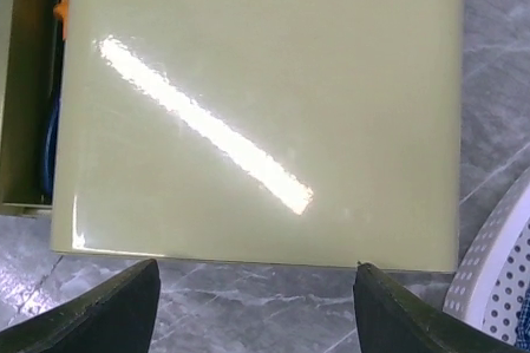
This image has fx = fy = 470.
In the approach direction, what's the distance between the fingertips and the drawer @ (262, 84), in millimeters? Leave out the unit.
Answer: 58
